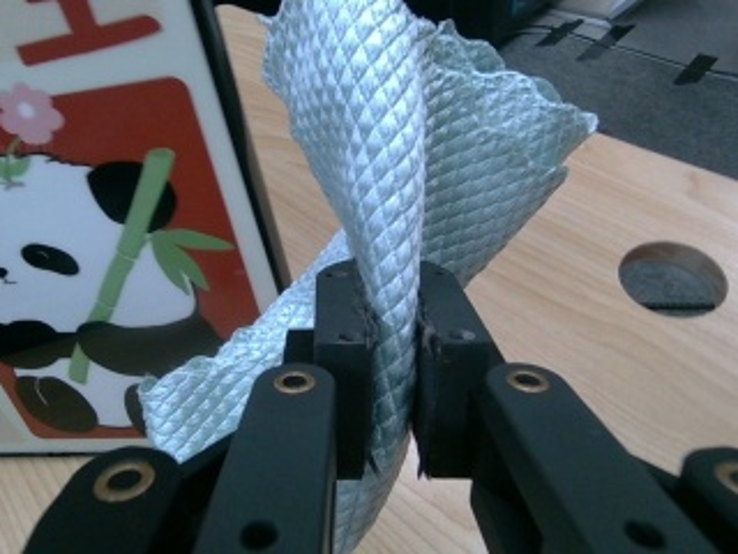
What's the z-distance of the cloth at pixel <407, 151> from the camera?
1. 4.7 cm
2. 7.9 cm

2

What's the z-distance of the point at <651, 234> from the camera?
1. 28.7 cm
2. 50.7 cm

1

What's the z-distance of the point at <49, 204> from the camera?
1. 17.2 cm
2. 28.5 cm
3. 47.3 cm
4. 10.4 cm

1

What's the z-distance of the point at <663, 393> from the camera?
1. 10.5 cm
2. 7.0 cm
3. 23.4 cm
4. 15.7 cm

3

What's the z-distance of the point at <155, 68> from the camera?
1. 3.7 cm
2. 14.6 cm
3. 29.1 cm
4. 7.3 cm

2

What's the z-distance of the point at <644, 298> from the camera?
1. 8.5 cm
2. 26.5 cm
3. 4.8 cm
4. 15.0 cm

2

